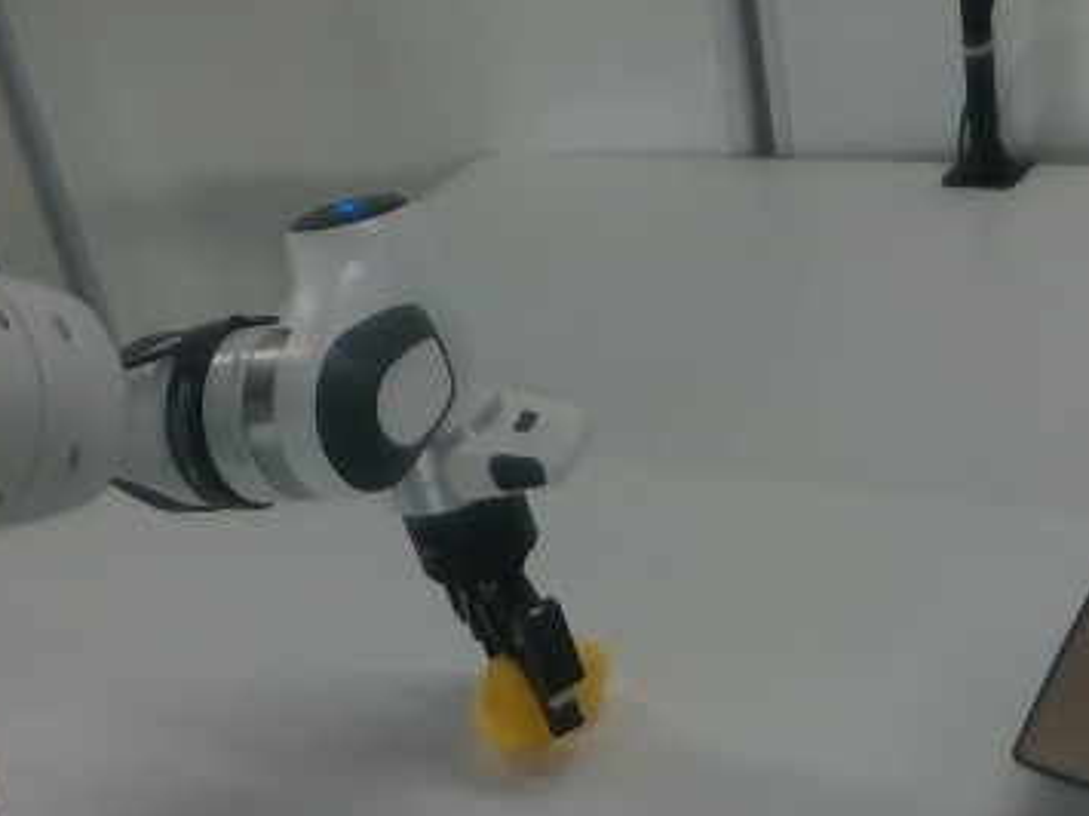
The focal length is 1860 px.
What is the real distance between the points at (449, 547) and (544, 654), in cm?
8.5
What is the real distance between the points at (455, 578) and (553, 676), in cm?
8.3
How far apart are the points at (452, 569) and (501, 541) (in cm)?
3.4
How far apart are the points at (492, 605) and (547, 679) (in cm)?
5.9
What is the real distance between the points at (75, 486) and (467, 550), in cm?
34.9
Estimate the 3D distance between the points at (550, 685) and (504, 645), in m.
0.041
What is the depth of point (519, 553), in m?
1.109
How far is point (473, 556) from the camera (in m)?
1.095
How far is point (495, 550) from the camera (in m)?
1.097
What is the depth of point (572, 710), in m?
1.145
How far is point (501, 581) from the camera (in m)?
1.107
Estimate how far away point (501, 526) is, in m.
1.096
